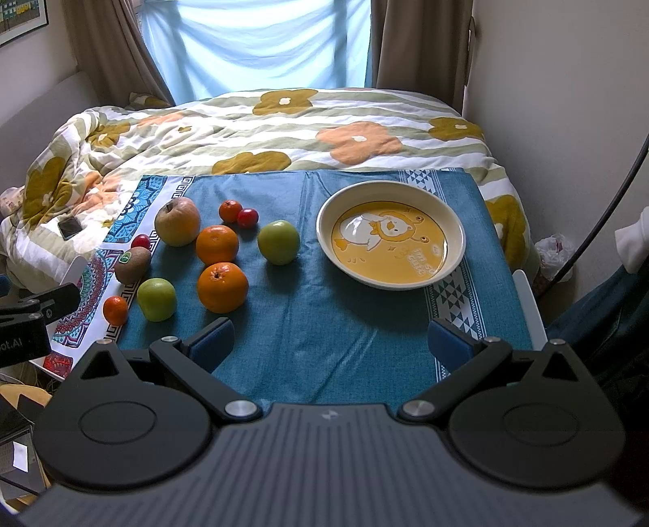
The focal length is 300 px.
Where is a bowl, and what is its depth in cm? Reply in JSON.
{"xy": [390, 235], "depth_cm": 41.5}
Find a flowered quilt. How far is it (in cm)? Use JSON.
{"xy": [86, 176], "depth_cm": 85.0}
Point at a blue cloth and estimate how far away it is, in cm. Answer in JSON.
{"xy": [319, 335], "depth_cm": 32.1}
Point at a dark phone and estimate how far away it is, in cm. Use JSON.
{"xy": [68, 226], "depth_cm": 73.5}
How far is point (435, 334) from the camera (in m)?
0.119
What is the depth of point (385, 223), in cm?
43.2
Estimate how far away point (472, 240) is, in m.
0.406
